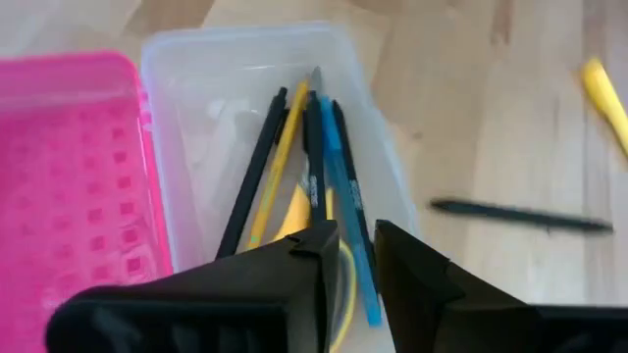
**From pixel (129, 255), how far is the box at pixel (212, 108)?**
It comes to 104 millimetres.

**what is distance of pixel (222, 266) to the camera**
About 65 millimetres.

**between pixel (461, 66) and pixel (231, 110) which is further from camera**
That would be pixel (461, 66).

**Give me the direct distance from pixel (461, 66) to pixel (231, 110).**
Estimated: 197 millimetres.

**Does the camera see pixel (422, 89) at a greater distance than pixel (129, 255)? Reply YES or NO.**
YES

